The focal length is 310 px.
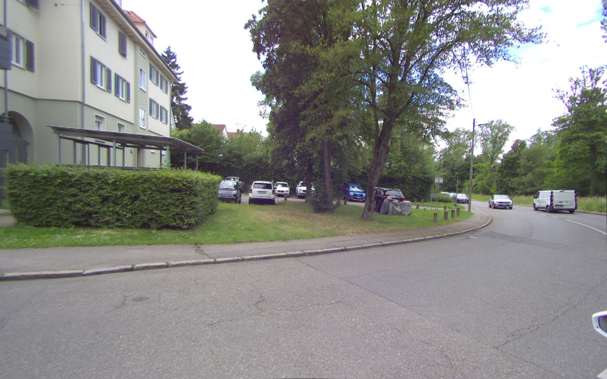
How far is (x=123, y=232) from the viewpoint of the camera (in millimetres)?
8268

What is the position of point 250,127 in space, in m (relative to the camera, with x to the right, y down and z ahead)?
(-6.29, -6.98, 35.36)

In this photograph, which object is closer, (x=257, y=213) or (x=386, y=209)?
(x=257, y=213)

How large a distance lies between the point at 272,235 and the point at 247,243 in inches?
54.8

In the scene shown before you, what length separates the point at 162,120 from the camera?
101ft

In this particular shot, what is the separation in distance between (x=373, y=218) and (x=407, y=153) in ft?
72.9

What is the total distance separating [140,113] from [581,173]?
58769mm

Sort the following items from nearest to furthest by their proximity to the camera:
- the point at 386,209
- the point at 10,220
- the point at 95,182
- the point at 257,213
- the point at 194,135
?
1. the point at 95,182
2. the point at 10,220
3. the point at 257,213
4. the point at 386,209
5. the point at 194,135

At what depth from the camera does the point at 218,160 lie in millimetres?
35402

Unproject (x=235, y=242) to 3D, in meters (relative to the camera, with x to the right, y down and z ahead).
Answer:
(-1.92, 1.31, 8.43)

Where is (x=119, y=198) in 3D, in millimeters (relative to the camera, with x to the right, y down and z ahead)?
(-5332, 176, 8913)

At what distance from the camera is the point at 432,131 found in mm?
13738

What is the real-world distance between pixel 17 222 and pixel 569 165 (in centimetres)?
5034

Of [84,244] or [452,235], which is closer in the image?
[84,244]

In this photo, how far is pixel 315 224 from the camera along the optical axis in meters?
12.3

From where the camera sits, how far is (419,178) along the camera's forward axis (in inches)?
1390

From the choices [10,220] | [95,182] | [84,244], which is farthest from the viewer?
[10,220]

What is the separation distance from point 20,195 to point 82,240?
120 inches

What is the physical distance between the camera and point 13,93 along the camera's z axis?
1469 cm

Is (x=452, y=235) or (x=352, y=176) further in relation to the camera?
(x=352, y=176)

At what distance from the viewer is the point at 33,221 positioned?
28.2ft

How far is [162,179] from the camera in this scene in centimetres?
903

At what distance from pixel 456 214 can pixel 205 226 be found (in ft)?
53.7
